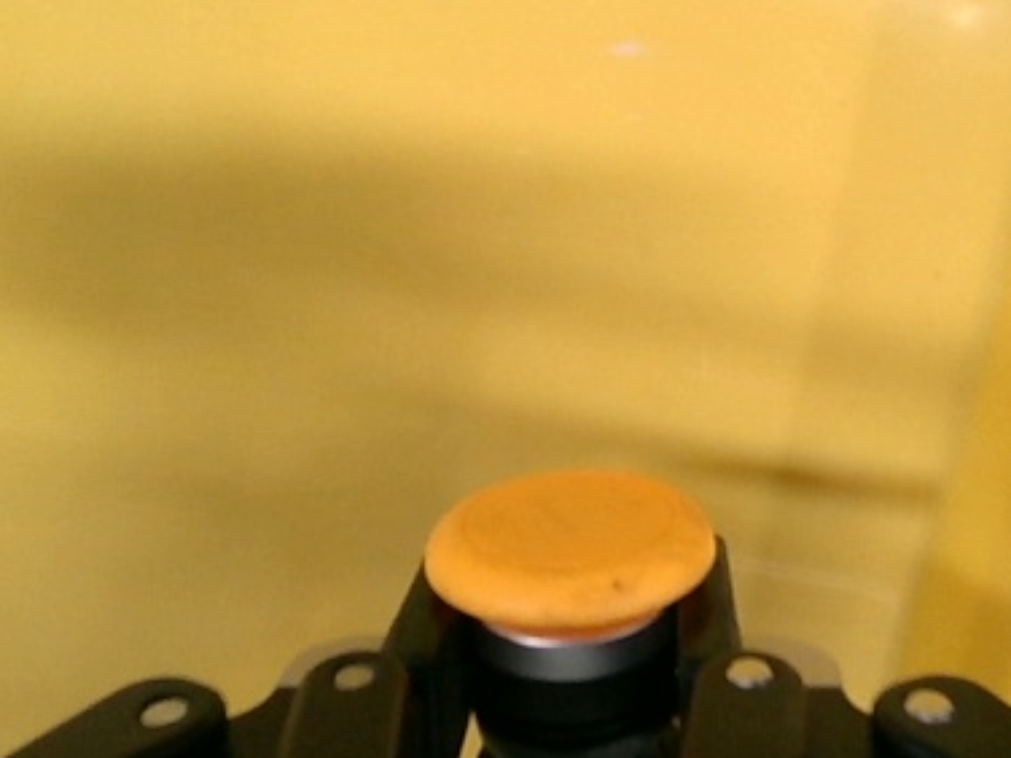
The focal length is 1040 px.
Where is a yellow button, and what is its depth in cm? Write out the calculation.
Location: (552, 555)
Edges: (426, 555), (713, 555)
Apparent span = 713 − 426 = 287 px
True span ≈ 3.7 cm
Depth = focal length × true span / apparent span = 1040 × 3.7 / 287 = 13.4 cm
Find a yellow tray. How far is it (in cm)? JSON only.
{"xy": [367, 57], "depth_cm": 17.3}
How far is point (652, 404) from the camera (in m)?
0.185
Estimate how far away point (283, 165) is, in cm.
17.7
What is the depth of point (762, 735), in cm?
10.5
